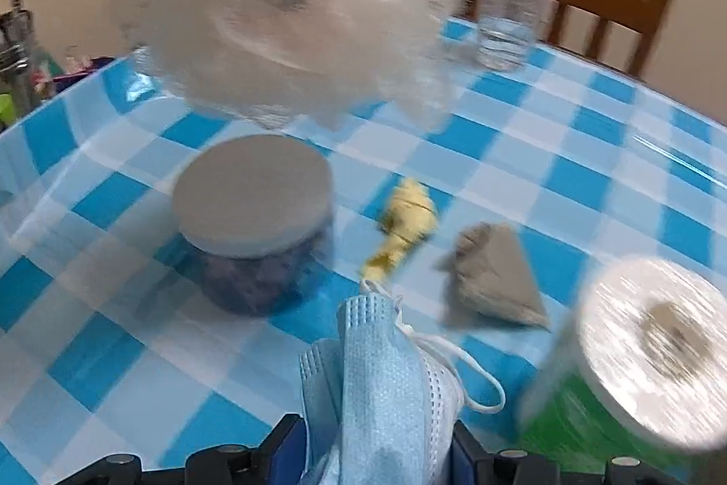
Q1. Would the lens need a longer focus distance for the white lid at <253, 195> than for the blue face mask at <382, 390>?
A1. yes

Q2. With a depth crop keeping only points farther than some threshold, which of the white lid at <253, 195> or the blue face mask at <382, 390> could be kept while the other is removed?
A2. the white lid

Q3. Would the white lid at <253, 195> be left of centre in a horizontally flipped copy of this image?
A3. no

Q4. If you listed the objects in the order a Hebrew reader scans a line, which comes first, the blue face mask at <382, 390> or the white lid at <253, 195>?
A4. the blue face mask

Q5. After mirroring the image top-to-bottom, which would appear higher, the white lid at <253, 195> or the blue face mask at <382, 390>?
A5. the blue face mask

